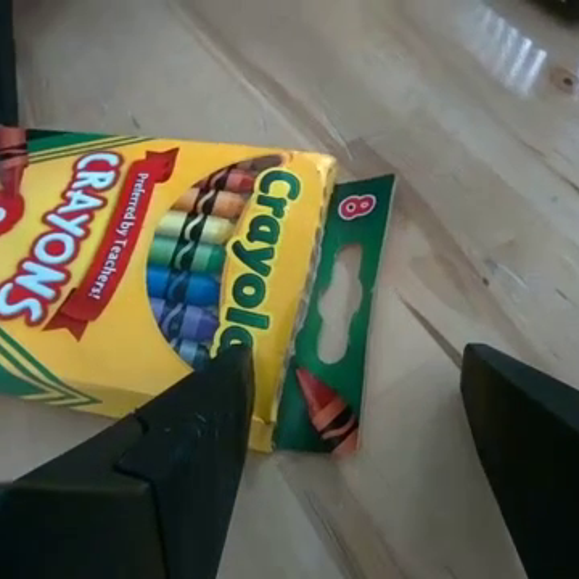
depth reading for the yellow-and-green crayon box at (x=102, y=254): 119 mm.
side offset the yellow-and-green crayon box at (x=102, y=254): 60 mm to the left.
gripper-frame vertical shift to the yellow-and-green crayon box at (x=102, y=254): 20 mm up.
